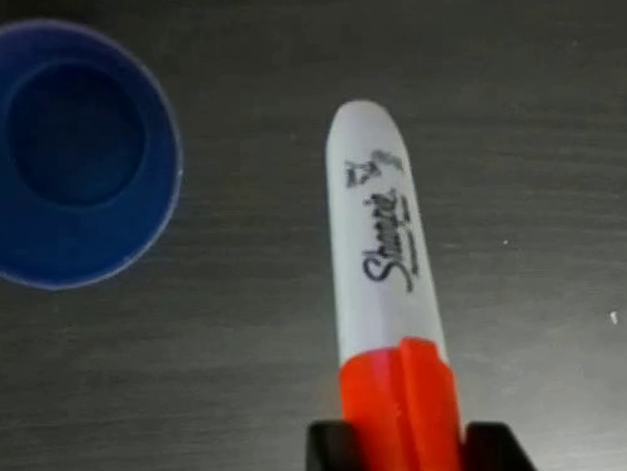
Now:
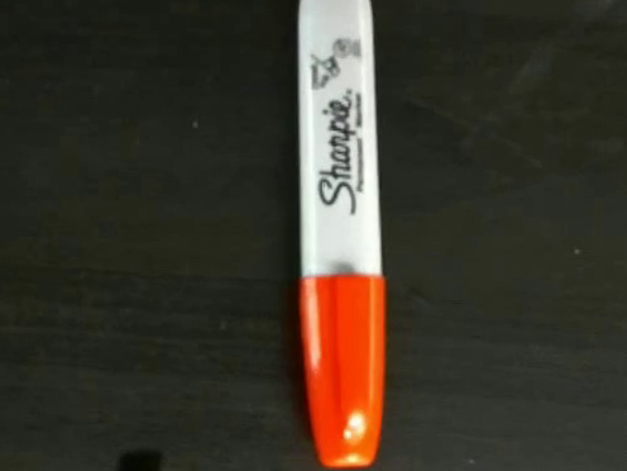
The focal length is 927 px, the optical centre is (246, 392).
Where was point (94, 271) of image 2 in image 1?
out of view
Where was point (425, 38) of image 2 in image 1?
out of view
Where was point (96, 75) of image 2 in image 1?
out of view
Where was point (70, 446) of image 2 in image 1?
[275, 67]
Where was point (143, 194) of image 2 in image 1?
out of view
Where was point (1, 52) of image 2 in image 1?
out of view
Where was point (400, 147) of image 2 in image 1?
out of view
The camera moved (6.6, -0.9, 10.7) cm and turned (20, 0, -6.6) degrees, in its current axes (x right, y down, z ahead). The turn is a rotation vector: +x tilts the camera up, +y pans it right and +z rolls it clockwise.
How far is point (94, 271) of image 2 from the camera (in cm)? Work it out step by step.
Same point in image 1: out of view, so can't triangulate
Depth by eye: about 25.6 cm
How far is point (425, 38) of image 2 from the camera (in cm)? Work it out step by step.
Same point in image 1: out of view, so can't triangulate
Depth by eye: about 26.2 cm
